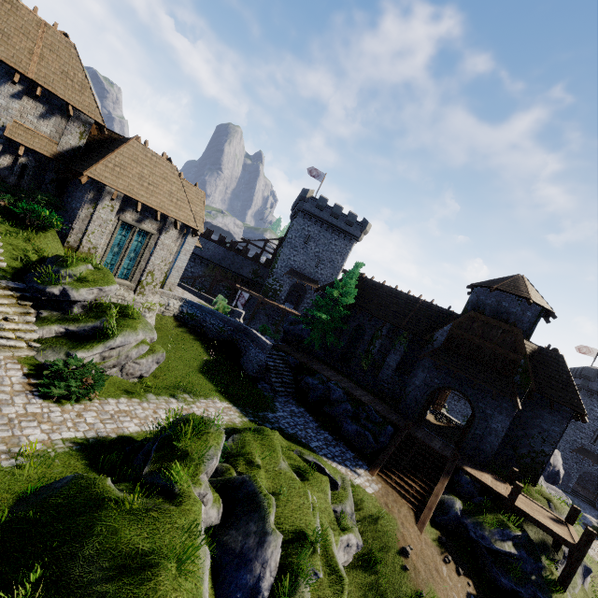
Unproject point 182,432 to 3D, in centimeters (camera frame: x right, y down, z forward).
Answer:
(-344, 394, 885)

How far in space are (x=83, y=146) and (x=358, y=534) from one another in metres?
24.4

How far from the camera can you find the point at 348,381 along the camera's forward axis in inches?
965

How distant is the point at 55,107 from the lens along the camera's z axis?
623 inches

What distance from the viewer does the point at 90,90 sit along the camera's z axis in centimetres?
1681

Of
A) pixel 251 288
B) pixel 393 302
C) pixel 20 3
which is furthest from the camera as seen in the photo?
pixel 251 288

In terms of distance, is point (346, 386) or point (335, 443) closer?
point (335, 443)

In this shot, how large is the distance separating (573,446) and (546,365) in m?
33.6

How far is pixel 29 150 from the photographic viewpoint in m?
15.7

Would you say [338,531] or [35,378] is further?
[338,531]

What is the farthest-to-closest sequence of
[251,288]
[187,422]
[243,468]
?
[251,288] → [243,468] → [187,422]

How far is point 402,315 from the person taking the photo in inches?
1048

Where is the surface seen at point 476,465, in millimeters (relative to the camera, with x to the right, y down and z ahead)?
(11131, 10485, 18797)

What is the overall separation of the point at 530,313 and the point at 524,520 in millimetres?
13449

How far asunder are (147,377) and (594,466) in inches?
2254

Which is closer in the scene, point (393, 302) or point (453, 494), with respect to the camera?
point (453, 494)

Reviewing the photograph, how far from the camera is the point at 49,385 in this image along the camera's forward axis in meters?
9.98

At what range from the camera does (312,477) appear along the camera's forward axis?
1272cm

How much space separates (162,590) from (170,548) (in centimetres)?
72

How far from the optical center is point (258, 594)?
24.8 ft

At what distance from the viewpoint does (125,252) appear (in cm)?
1825

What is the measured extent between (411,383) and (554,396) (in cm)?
887

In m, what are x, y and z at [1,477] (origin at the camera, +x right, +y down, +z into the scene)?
(-6.69, 4.02, 6.72)
